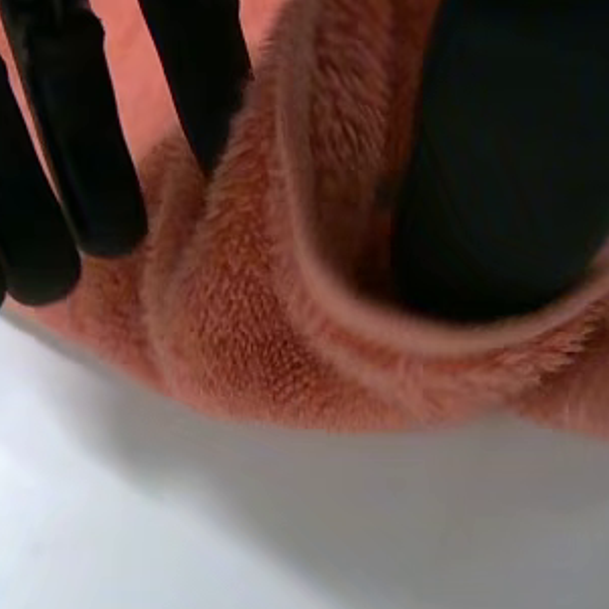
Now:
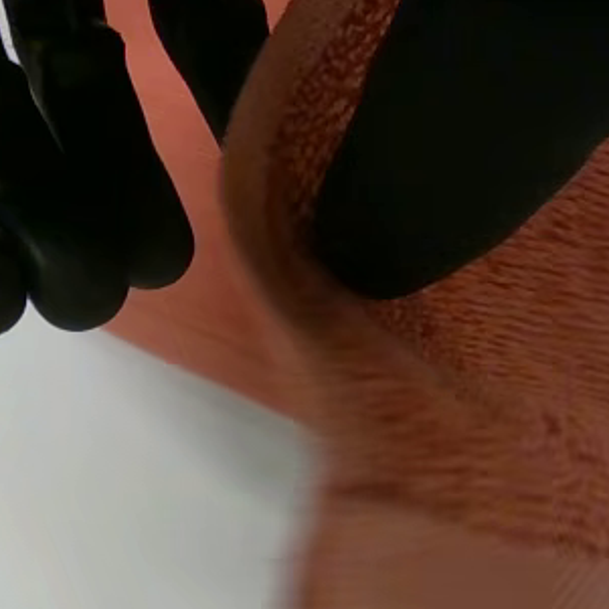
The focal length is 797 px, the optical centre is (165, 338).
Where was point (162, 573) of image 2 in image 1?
out of view
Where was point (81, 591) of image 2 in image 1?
out of view
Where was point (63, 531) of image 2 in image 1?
out of view
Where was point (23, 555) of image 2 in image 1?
out of view
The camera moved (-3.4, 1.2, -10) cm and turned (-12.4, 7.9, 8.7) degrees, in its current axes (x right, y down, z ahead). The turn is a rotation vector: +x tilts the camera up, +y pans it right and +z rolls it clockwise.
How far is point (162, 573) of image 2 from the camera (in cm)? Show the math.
In image 1: out of view, so can't triangulate
Estimated depth ≈ 26.6 cm
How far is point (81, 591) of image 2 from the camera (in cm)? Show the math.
In image 1: out of view, so can't triangulate
Estimated depth ≈ 28.7 cm
